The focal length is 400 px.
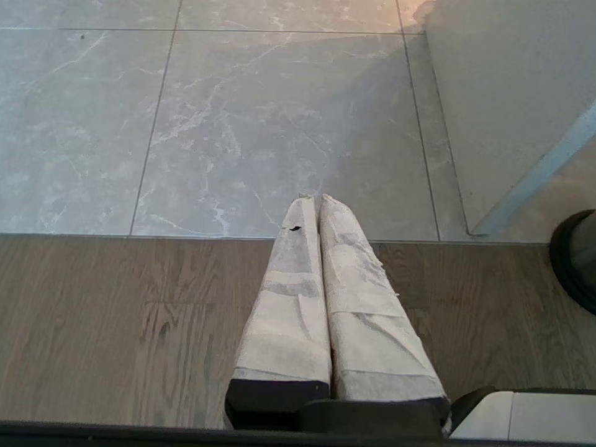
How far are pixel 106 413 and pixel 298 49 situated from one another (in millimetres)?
928

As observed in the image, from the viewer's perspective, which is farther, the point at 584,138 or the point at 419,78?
the point at 419,78

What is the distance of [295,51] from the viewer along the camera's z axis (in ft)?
3.458

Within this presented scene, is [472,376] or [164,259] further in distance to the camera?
[164,259]

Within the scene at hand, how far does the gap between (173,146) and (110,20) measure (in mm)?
491

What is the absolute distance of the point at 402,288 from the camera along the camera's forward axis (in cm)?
76.2

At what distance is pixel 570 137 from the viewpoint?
0.549 m

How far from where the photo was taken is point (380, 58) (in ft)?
3.461

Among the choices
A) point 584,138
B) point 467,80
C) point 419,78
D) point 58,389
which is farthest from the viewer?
point 419,78

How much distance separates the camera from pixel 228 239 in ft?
2.587

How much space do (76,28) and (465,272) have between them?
1.140 m

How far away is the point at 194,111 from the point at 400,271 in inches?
23.07

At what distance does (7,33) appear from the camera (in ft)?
3.402

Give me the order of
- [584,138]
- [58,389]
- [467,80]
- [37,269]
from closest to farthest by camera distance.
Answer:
[584,138]
[58,389]
[37,269]
[467,80]

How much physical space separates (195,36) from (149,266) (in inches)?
25.95

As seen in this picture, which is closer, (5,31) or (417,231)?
(417,231)

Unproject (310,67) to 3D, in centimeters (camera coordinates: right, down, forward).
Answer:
(2.9, -39.1, 102.7)

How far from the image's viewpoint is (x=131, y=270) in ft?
2.449

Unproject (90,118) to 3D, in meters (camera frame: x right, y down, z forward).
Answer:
(-0.484, -0.243, 0.914)

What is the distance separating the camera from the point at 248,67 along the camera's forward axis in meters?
1.017

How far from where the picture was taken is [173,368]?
0.671 meters

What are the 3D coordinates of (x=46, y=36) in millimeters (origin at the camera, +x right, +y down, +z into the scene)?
(-669, -497, 1037)

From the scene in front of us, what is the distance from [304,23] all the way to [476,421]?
1.030 meters
